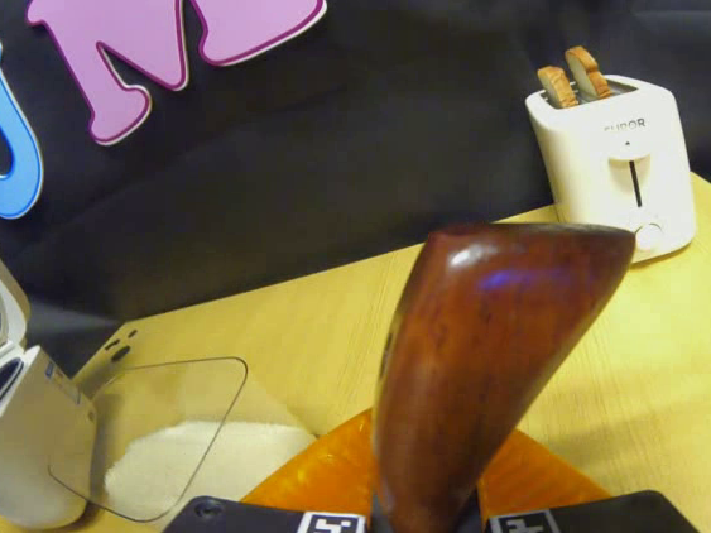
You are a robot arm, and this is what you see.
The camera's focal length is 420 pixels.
the spot at (627, 34) distance from lens: 0.311 m
white toaster (x, y): (616, 159)
spatial distance the spot at (514, 167) to the spot at (590, 76): 0.181 m
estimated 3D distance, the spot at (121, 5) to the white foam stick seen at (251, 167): Not in view
